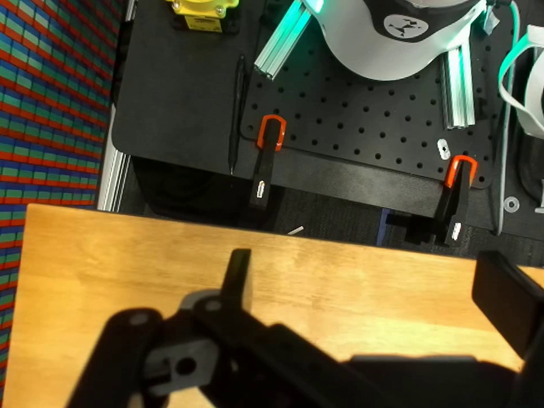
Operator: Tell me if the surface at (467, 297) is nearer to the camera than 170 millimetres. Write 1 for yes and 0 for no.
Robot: 0
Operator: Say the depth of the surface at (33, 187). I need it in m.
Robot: 0.665 metres
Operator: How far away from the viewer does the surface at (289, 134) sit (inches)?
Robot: 19.1 inches
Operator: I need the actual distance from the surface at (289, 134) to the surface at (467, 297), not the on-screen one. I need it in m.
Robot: 0.256 metres
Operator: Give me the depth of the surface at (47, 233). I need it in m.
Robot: 0.399 metres
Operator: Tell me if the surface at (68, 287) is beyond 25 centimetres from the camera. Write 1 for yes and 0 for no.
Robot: 1
